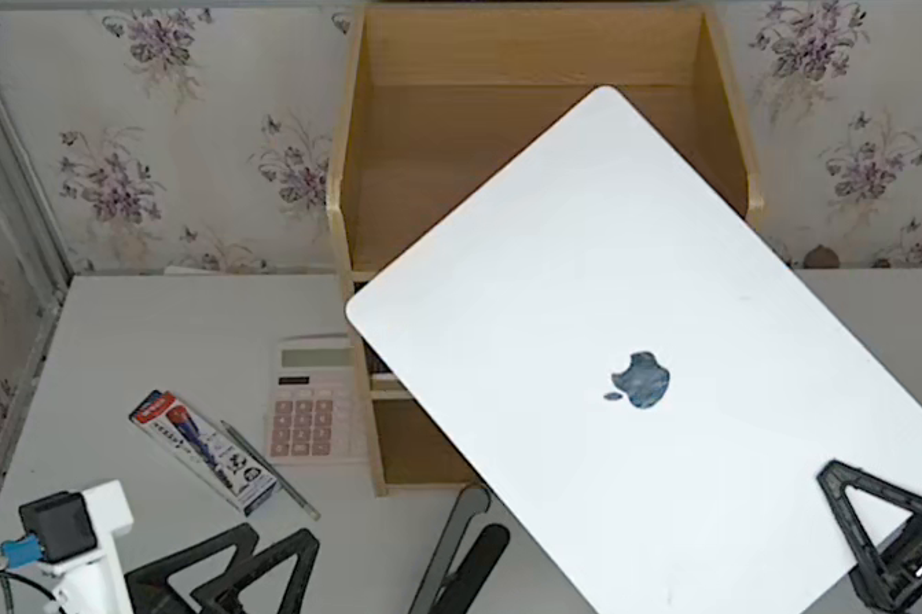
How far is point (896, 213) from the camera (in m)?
1.223
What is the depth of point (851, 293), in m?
1.241
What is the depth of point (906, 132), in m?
1.151
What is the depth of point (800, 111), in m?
1.117
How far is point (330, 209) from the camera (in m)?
0.734
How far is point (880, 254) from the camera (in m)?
1.267
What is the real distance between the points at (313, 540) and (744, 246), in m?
0.301
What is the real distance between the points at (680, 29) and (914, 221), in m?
0.513
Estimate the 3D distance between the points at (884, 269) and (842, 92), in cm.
25.6
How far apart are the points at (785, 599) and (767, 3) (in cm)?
70.2
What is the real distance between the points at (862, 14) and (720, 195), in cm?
57.6
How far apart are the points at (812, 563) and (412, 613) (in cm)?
42.3
